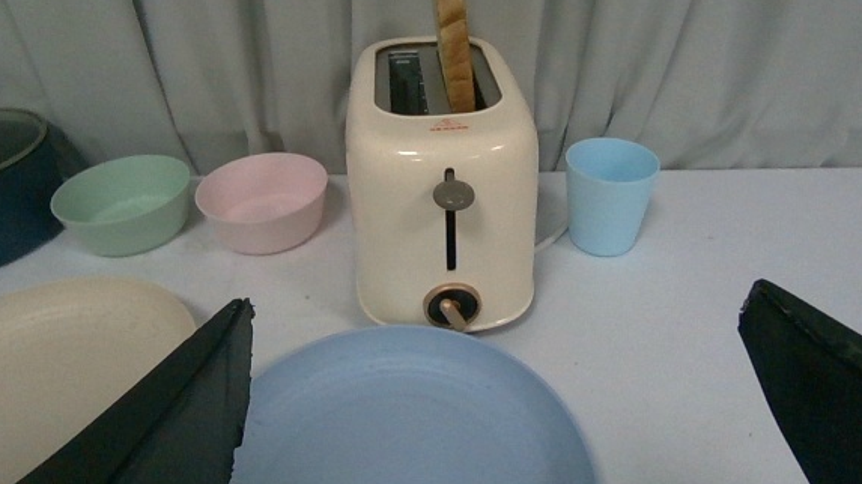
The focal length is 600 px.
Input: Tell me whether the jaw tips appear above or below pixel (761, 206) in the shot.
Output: below
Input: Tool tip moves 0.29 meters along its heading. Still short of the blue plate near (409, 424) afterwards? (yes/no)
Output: no
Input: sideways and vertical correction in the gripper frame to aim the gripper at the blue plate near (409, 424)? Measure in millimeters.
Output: left 18 millimeters, then down 251 millimeters
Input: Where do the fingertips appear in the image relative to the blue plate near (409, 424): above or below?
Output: above
